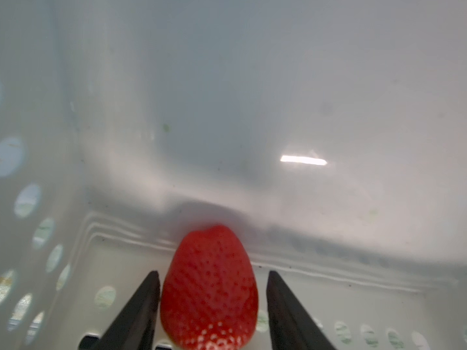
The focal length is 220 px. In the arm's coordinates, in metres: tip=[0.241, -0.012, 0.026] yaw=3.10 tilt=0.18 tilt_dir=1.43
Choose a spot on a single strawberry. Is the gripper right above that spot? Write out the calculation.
Single strawberry: at (210, 289)
Spot straight below the gripper: (208, 283)
Error right in the picture ≈ 0.000 m
Error up in the picture ≈ 0.013 m (measured in the arm's xy plane; from this camera angle, the point appears below the landing spot)
Picture right, in the arm's axes = (cos(yaw), sin(yaw)) = (cos(3.10), sin(3.10)) = (-0.999, 0.042)
Picture up, in the arm's axes = (-sin(yaw), cos(yaw)) = (-0.042, -0.999)
Move = error right × picture right + error up × picture up = 0.000 × (-0.999, 0.042) + 0.013 × (-0.042, -0.999) = (-0.001, -0.013) m
Target = tip + move = (0.241, -0.012) + (-0.001, -0.013) = (0.240, -0.025) m
Distance to move = √((-0.001)² + (-0.013)²) = 0.013 m
Lined up (within 0.02 m)? 0.013 < 0.02, so yes
